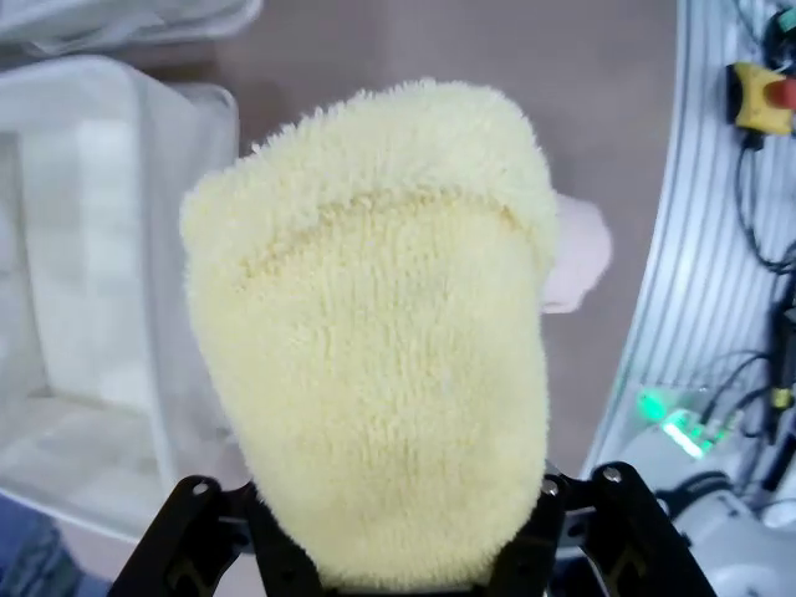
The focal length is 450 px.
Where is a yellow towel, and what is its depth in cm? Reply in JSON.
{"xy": [372, 348], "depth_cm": 7.1}
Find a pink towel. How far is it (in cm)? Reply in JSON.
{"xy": [580, 255], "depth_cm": 24.7}
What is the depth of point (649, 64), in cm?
26.8
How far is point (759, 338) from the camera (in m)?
0.517
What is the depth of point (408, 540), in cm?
7.9
